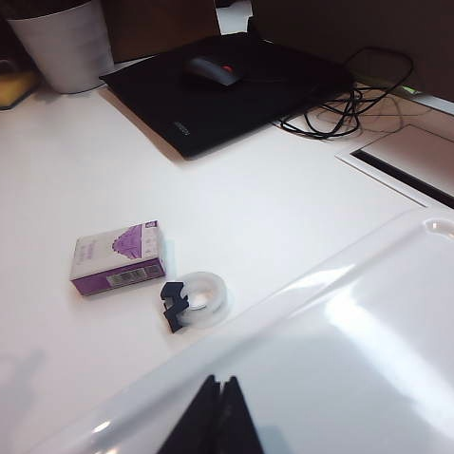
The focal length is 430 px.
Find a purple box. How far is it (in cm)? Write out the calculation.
Pixel: (117, 259)
Opposite edges: (70, 270), (161, 248)
Apparent span = sqrt((161 - 70)**2 + (270 - 248)**2) = 94 px
Physical span ~ 7.7 cm
Depth = focal length * physical span / apparent span = 430 * 7.7 / 94 = 35.2 cm
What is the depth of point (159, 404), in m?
0.285
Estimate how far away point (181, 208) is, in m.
0.455
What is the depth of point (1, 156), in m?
0.629
